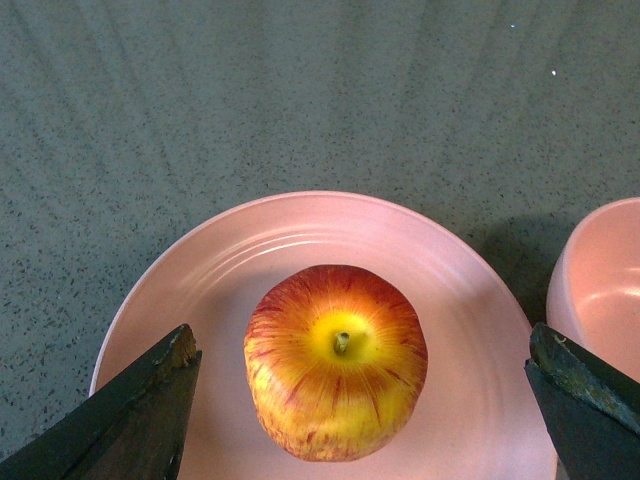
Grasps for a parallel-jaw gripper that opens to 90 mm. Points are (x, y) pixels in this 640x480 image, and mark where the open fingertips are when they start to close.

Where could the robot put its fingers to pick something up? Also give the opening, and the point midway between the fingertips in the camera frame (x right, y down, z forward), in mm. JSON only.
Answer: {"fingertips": [[224, 339], [442, 394]], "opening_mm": 89, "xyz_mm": [4, 48, 158]}

